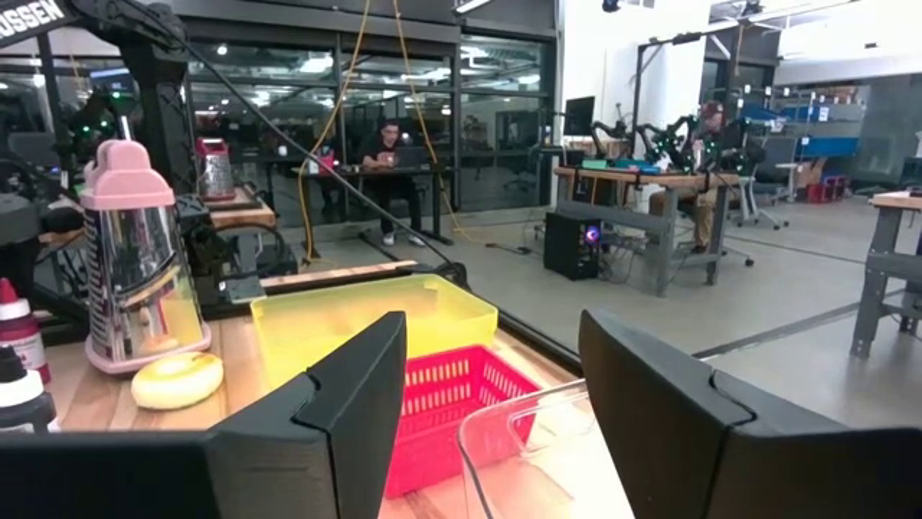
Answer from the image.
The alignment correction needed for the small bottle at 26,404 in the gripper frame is 32 centimetres to the left and 16 centimetres down.
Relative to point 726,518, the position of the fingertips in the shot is higher.
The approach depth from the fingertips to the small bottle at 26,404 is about 17 centimetres.
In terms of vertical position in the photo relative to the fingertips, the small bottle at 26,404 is further down.
